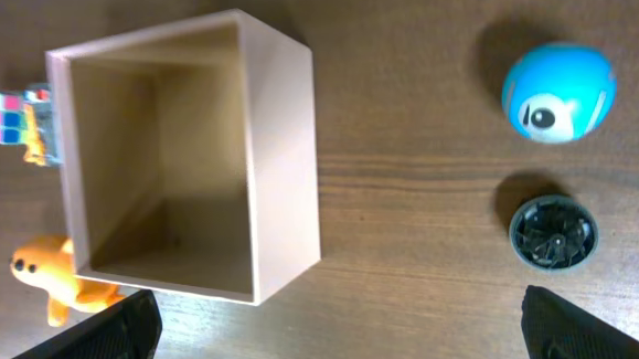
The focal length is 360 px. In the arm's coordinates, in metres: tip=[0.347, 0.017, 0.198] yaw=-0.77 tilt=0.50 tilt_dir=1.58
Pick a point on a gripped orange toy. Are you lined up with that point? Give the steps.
Gripped orange toy: at (41, 262)
Spot straight below the gripper: (425, 203)
Error right in the picture ≈ -0.397 m
Error up in the picture ≈ -0.080 m
Picture right, in the arm's axes = (cos(yaw), sin(yaw)) = (cos(-0.77), sin(-0.77)) = (0.718, -0.696)
Picture up, in the arm's axes = (-sin(yaw), cos(yaw)) = (0.696, 0.718)
Move = error right × picture right + error up × picture up = -0.397 × (0.718, -0.696) + (-0.080) × (0.696, 0.718) = (-0.341, 0.219) m
New position = tip + move = (0.347, 0.017) + (-0.341, 0.219) = (0.006, 0.236) m
Distance to move = √((-0.341)² + 0.219²) = 0.405 m
Lined up (within 0.02 m)? 0.405 ≥ 0.02, so no
